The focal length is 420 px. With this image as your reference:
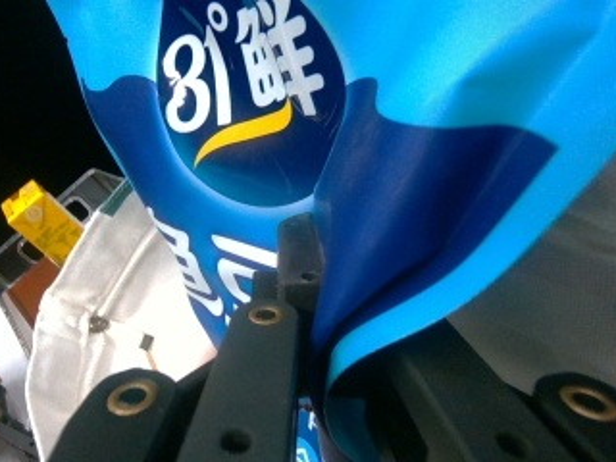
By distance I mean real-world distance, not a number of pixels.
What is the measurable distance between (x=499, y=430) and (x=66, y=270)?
226 millimetres

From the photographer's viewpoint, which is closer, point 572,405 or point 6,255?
point 572,405

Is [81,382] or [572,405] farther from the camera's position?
[81,382]

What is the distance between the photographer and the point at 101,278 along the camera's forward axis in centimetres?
22.5

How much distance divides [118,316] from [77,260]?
0.128 ft

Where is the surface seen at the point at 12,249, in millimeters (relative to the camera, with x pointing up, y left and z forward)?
(-20, 330, 438)

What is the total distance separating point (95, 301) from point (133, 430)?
20.2 centimetres

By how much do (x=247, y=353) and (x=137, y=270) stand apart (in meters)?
0.188

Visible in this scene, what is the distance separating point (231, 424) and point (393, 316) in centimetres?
3.2

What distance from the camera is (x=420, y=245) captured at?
68 mm

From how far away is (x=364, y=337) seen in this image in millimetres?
72

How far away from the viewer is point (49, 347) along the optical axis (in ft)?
0.674

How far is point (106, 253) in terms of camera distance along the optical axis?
223 millimetres

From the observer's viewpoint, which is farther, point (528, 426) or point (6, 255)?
point (6, 255)

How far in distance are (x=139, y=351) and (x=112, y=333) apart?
0.019 meters

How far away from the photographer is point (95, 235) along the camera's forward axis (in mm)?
218

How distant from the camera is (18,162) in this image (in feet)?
3.430

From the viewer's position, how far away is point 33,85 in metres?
1.021

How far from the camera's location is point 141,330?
23.0 centimetres

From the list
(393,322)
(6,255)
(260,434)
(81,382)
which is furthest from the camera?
(6,255)

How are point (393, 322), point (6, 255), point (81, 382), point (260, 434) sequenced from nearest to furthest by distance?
point (260, 434) → point (393, 322) → point (81, 382) → point (6, 255)

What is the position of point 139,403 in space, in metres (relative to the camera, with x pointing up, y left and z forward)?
(-0.024, 0.023, 0.055)

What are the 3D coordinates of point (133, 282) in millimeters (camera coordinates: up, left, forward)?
(-29, 99, 230)
